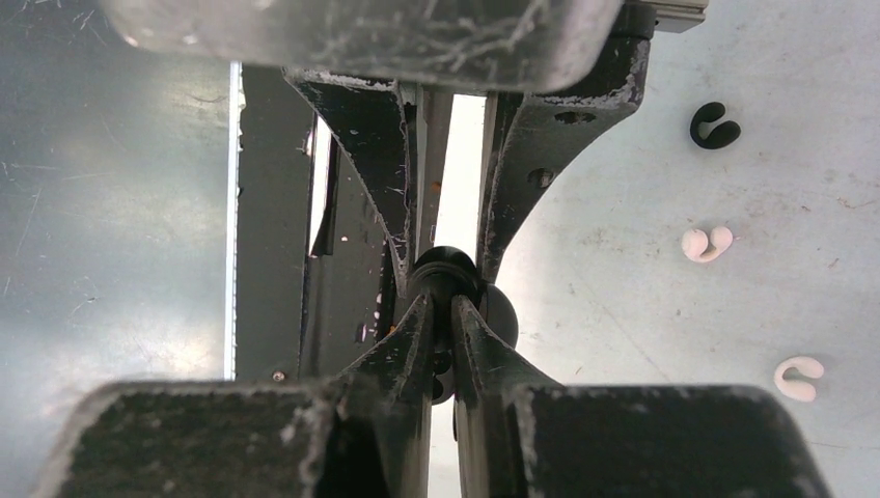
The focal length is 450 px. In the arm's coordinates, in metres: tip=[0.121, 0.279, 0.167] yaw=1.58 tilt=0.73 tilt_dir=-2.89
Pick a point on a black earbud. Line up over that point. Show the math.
Black earbud: at (725, 132)
Where the gripper would land: (441, 303)
Offset right in the image ≈ 0.134 m
Offset up in the image ≈ 0.063 m
Image right, in the arm's axes = (cos(yaw), sin(yaw)) = (cos(1.58), sin(1.58)) = (-0.009, 1.000)
Image up, in the arm's axes = (-sin(yaw), cos(yaw)) = (-1.000, -0.009)
Move = offset right * image right + offset up * image up = 0.134 * (-0.009, 1.000) + 0.063 * (-1.000, -0.009) = (-0.064, 0.133) m
New position = tip + move = (0.121, 0.279) + (-0.064, 0.133) = (0.057, 0.412) m
Length of the move = sqrt((-0.064)^2 + 0.133^2) = 0.148 m
Lined up before moving (within 0.02 m)? 0.148 >= 0.02, so no
